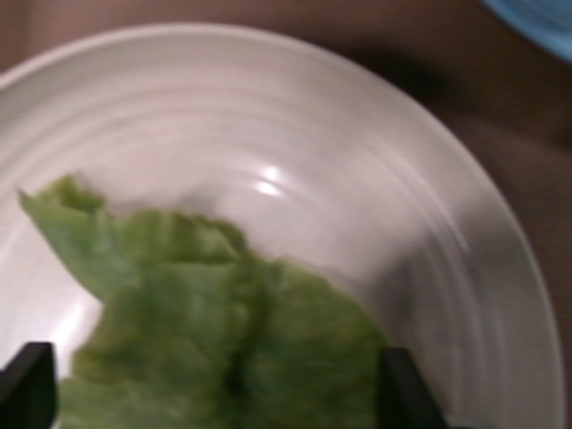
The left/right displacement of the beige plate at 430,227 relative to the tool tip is six centimetres right.
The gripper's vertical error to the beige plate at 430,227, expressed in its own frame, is four centimetres up.
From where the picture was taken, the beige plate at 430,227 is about seventeen centimetres away.
